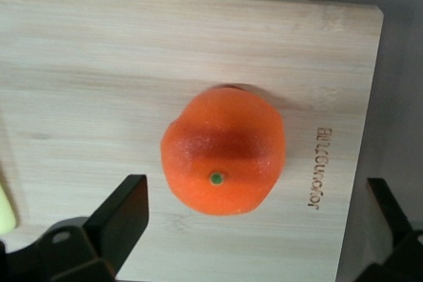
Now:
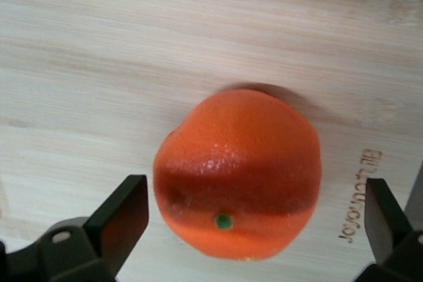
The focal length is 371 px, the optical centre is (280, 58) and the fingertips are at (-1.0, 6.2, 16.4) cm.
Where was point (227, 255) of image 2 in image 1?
[220, 210]
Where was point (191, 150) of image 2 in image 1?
[189, 129]
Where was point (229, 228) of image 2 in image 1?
[220, 183]
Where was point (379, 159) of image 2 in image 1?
[330, 135]
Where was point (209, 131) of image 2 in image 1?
[201, 116]
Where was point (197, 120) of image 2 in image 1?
[192, 109]
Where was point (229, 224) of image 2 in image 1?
[220, 180]
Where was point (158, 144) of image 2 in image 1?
[158, 139]
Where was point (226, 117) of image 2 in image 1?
[212, 106]
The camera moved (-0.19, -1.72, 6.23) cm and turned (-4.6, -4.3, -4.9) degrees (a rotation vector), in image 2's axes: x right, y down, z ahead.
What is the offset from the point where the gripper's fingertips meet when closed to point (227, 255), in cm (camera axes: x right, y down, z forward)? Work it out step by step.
Match in image 1: (220, 210)
Lens distortion: small
Corrected for the turn = (220, 210) rotated by (4.6, 4.3, 4.9) degrees = (239, 171)
Disparity in y = 171 - 255 = -84 px
Pixels from centre = 171 - 58 = 113 px
Depth = (focal length * move down - pixels from centre * move ahead) / disparity = (371 * (-1.72) - 113 * 6.23) / (-84) = (-638.12 - 703.99) / (-84) = -1342.11 / (-84) = 16.0 cm
Right of the camera = (x - centre x) * depth / focal length = (227 - 280) * 16.0 / 371 = -2.3 cm
Down from the camera = (y - centre y) * depth / focal length = (255 - 58) * 16.0 / 371 = 8.5 cm
Offset = (right, down, depth) - fingertips = (-2.3, 8.5, 16.0) - (-1.0, 6.2, 16.4) = (-1.3, 2.3, -0.4) cm
Between the fingers? no
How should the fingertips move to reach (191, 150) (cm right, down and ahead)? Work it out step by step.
Match in image 1: (189, 129)
Lens distortion: small
Corrected for the turn = (189, 129) rotated by (4.6, 4.3, 4.9) degrees = (215, 91)
Disparity in y = 91 - 150 = -59 px
Pixels from centre = 91 - 58 = 33 px
Depth = (focal length * move down - pixels from centre * move ahead) / disparity = (371 * (-1.72) - 33 * 6.23) / (-59) = (-638.12 - 205.59) / (-59) = -843.71 / (-59) = 14.3 cm
Right of the camera = (x - centre x) * depth / focal length = (191 - 280) * 14.3 / 371 = -3.4 cm
Down from the camera = (y - centre y) * depth / focal length = (150 - 58) * 14.3 / 371 = 3.5 cm
Offset = (right, down, depth) - fingertips = (-3.4, 3.5, 14.3) - (-1.0, 6.2, 16.4) = (-2.4, -2.7, -2.1) cm
Between the fingers? no
